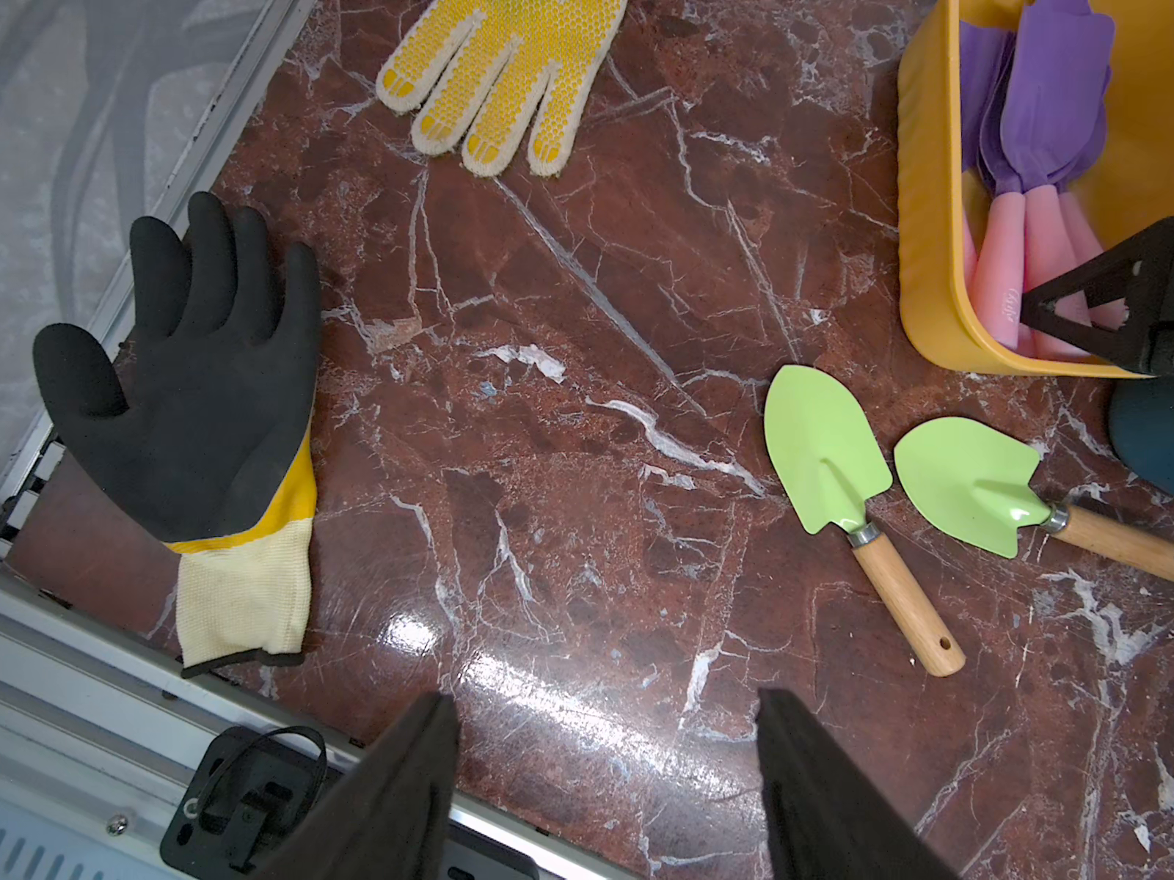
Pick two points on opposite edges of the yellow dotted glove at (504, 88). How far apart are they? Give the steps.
Real size ≈ 13.1 cm
Edge pixels: (377, 88), (589, 88)
Size in the image = 589 − 377 = 212 px
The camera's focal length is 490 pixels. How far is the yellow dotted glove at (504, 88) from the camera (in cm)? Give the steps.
Distance from the camera = focal length × real size / size in the image = 490 × 13.1 / 212 = 30.3 cm
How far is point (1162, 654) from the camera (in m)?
0.336
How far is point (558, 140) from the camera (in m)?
0.311
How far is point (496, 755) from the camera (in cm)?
29.3
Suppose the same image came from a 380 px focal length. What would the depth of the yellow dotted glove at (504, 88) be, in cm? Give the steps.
Distance from the camera = focal length × real size / size in the image = 380 × 13.1 / 212 = 23.5 cm
